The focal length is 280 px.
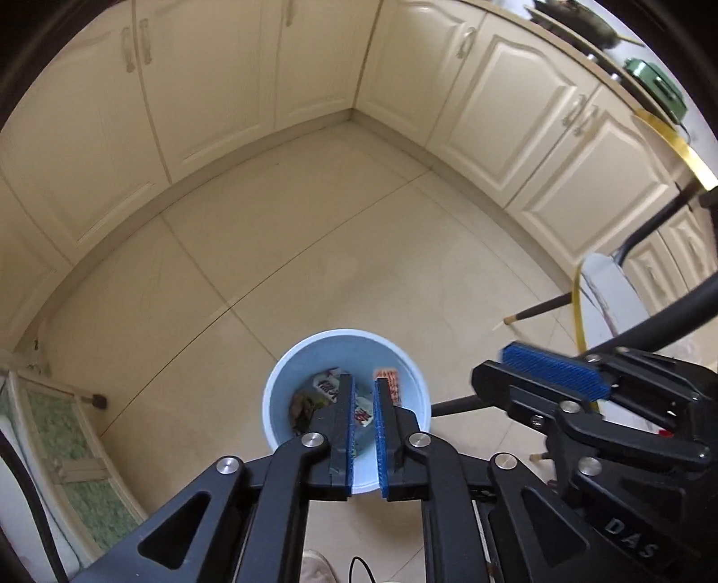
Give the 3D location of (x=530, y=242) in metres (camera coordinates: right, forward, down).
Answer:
(0.796, 1.151, -0.310)

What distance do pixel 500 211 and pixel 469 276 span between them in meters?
0.427

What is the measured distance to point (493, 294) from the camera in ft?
3.408

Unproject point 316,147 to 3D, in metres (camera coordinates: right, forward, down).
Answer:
(-0.203, 1.203, -0.762)

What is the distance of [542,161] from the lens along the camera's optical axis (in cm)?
86.1

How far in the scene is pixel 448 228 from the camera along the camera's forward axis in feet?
3.715

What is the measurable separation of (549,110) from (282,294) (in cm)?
117.5

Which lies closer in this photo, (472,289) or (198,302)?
(198,302)

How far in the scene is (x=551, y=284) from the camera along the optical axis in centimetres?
117.8

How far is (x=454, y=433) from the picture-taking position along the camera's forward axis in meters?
0.790

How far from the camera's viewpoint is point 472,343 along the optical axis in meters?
0.927

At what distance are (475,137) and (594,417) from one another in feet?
4.243

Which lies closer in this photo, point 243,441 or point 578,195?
point 243,441

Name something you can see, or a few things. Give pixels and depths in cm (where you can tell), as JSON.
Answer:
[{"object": "glass-panelled stand", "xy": [67, 426]}, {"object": "light blue trash bin", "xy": [287, 372], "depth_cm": 22.3}, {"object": "dark scrap", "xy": [302, 406]}, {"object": "white printed wrapper", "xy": [326, 385]}]

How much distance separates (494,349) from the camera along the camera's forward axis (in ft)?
3.068

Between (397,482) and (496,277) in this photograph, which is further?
(496,277)

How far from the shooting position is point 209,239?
0.890m

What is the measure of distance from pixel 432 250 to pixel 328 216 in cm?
41.2
